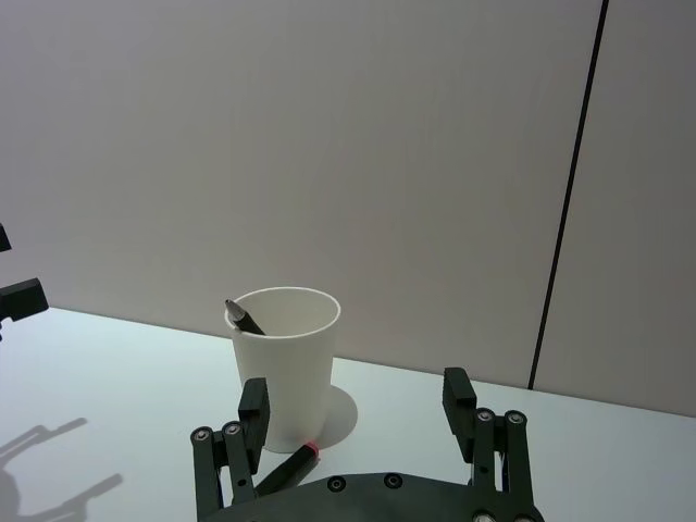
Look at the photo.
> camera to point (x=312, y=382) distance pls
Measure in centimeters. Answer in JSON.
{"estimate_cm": 32.9}
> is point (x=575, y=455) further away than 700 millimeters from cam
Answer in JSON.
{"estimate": false}
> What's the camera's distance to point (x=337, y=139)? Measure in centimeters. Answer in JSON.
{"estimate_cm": 39.7}
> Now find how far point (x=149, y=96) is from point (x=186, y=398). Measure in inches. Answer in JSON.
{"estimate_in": 12.2}
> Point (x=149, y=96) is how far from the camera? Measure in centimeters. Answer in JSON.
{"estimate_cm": 43.6}
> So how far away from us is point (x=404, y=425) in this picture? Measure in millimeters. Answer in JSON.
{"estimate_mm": 390}
